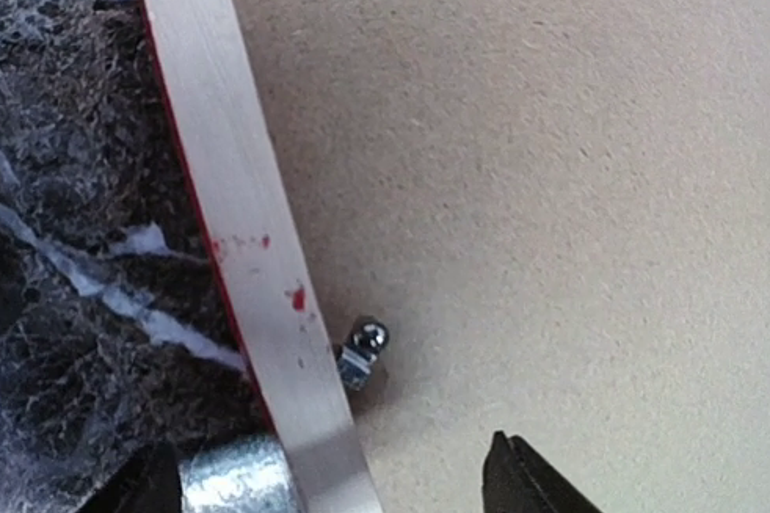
From the end effector fingertips to the small metal clip @ <363, 349> it is 3.1cm.
